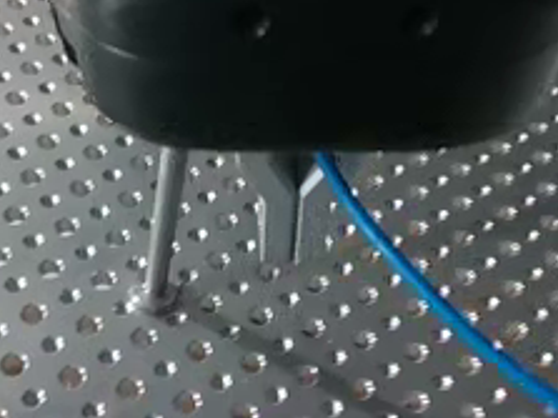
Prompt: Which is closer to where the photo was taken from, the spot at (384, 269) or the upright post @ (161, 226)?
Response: upright post @ (161, 226)

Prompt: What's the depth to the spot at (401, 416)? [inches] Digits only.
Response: 10.7

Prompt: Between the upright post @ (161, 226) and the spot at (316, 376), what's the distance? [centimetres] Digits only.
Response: 8.1

